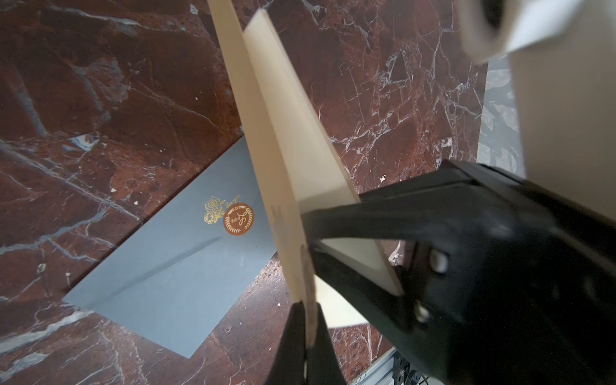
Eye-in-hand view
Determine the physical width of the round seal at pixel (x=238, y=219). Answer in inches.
Probably around 1.1 inches.

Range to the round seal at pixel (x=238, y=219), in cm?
Around 20.8 centimeters.

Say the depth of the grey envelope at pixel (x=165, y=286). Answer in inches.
Roughly 7.0 inches.

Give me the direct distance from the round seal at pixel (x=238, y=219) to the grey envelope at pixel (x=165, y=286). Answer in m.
Best guess: 0.076 meters.

